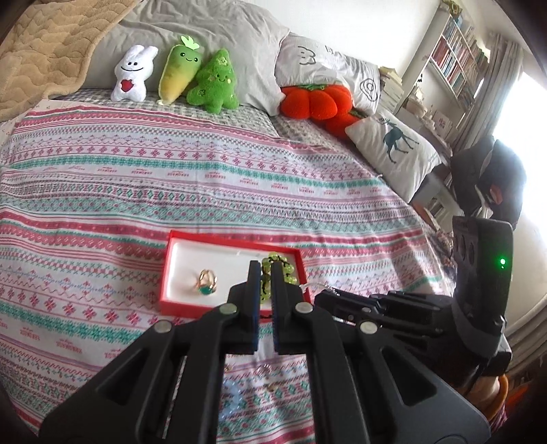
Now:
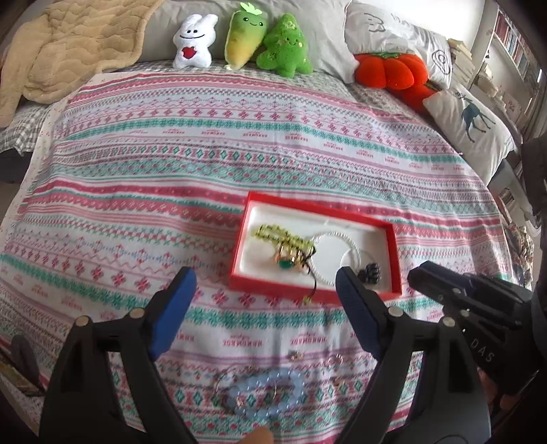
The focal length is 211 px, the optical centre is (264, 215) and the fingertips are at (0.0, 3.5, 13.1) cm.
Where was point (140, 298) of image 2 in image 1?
[89, 325]
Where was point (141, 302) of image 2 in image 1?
[90, 328]
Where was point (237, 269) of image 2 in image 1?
[164, 296]
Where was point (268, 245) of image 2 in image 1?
[189, 275]
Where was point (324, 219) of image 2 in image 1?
[237, 250]
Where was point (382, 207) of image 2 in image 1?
[294, 235]
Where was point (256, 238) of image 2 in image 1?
[179, 270]
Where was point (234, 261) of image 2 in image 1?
[162, 289]
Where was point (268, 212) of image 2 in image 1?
[188, 247]
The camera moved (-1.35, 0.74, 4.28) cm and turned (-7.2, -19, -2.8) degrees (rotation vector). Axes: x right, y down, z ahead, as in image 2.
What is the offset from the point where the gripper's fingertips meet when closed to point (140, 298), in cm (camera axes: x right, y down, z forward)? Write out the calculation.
Same point in image 1: (89, 325)
Lens distortion: too large to triangulate
Depth by eye ≈ 17.0 cm
Right of the camera ≈ -12.3 cm
Down from the camera ≈ 8.2 cm
Offset = (right, down, depth) - fingertips = (-12.3, 8.2, 17.0) - (0.0, 3.5, 13.1) = (-12.3, 4.7, 3.9) cm
Would closing now pinch that exact spot? no
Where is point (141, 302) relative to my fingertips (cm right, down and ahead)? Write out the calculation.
Same point in image 1: (90, 328)
Lens distortion: too large to triangulate
Depth by eye ≈ 16.8 cm
Right of the camera ≈ -12.1 cm
Down from the camera ≈ 8.5 cm
Offset = (right, down, depth) - fingertips = (-12.1, 8.5, 16.8) - (0.0, 3.5, 13.1) = (-12.1, 5.0, 3.7) cm
Would closing now pinch that exact spot? no
